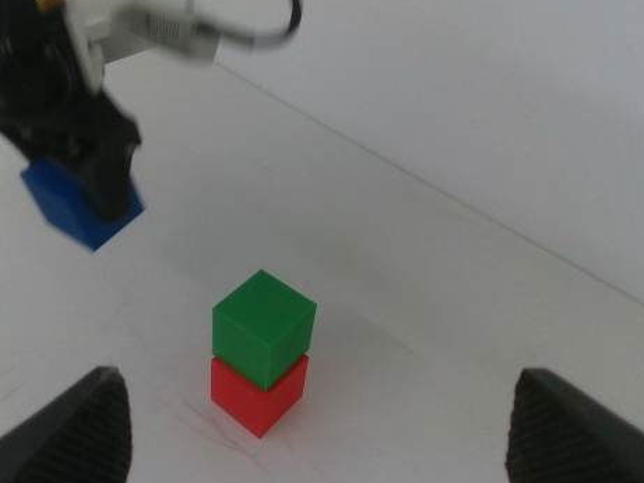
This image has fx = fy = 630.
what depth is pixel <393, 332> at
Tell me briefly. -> The camera is separated from pixel <393, 332> by 555 millimetres.
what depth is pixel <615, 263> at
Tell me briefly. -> The camera is separated from pixel <615, 263> by 618 millimetres.
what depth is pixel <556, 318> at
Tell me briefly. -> The camera is separated from pixel <556, 318> by 592 millimetres.
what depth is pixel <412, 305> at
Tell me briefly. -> The camera is separated from pixel <412, 305> by 582 millimetres.
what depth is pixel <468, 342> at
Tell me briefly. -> The camera is separated from pixel <468, 342> by 559 millimetres.
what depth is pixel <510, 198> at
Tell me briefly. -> The camera is separated from pixel <510, 198> by 657 millimetres.
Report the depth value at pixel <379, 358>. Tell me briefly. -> The camera is separated from pixel <379, 358> by 533 millimetres.
